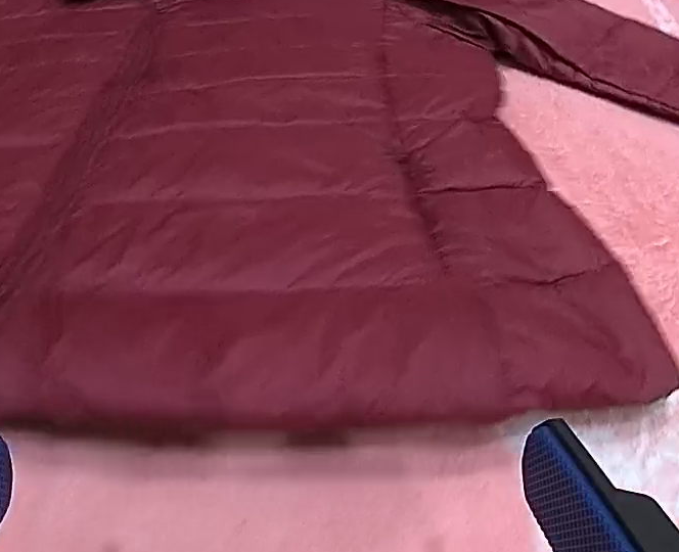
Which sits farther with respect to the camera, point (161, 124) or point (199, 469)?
point (161, 124)

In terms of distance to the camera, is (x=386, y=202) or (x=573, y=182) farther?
(x=573, y=182)

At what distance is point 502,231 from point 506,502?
11.6cm

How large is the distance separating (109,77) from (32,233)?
183mm

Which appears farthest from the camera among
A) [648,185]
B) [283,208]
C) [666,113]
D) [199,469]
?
[666,113]

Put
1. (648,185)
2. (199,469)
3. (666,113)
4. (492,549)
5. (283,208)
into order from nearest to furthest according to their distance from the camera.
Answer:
(492,549) < (199,469) < (283,208) < (648,185) < (666,113)

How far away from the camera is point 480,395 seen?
0.667 ft

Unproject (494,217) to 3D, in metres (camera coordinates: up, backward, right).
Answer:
(0.025, -0.274, 0.068)

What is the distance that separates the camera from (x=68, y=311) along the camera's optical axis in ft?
0.731

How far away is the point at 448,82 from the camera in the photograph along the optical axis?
37.4 cm

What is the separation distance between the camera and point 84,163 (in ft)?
1.024

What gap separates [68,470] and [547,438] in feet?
0.558

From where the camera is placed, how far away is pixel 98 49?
43.9cm

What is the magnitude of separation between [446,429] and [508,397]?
27 mm

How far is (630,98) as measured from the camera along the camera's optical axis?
0.387m

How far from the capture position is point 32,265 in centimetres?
24.4

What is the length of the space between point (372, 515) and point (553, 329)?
0.295 feet

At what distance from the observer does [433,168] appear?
305mm

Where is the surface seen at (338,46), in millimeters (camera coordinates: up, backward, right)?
(157, -420, 2)

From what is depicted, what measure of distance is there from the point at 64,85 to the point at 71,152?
102 millimetres

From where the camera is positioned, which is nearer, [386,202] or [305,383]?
[305,383]

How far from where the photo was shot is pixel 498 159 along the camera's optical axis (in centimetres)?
30.8

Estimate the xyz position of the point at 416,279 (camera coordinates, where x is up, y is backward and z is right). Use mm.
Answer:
(-1, -245, 30)
